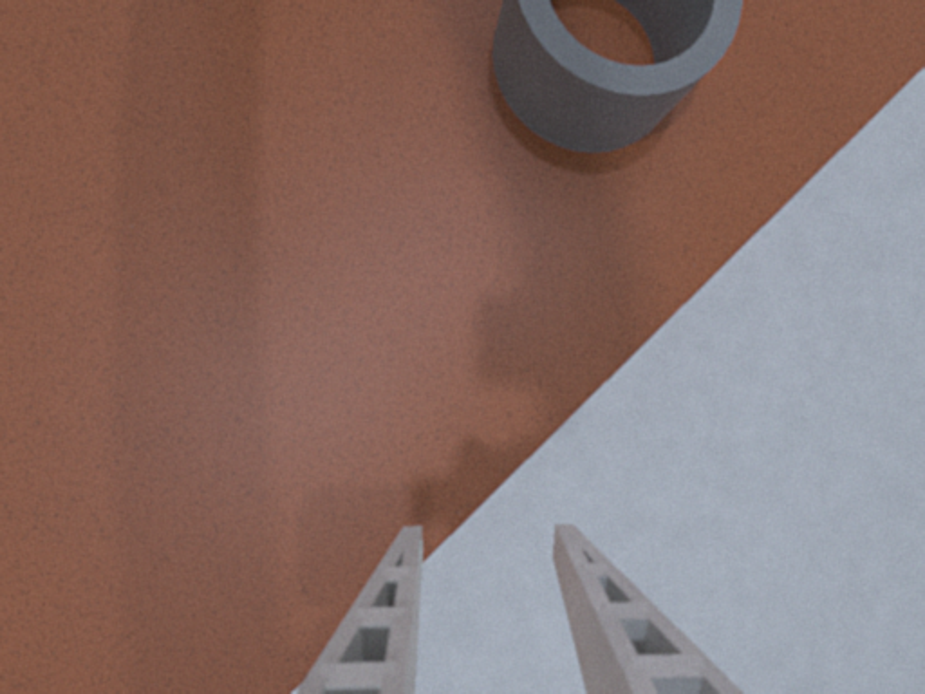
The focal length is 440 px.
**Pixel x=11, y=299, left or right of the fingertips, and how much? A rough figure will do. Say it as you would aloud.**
Left by eight inches

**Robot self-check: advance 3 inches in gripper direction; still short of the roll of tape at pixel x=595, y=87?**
Yes

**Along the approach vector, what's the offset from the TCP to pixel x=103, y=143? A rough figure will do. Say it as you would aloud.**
Five inches

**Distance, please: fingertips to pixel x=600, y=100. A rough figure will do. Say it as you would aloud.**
Seven inches

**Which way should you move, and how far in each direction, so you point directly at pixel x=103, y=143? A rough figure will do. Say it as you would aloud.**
Left by seven inches, up by four inches

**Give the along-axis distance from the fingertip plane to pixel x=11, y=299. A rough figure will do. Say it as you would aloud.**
Four inches

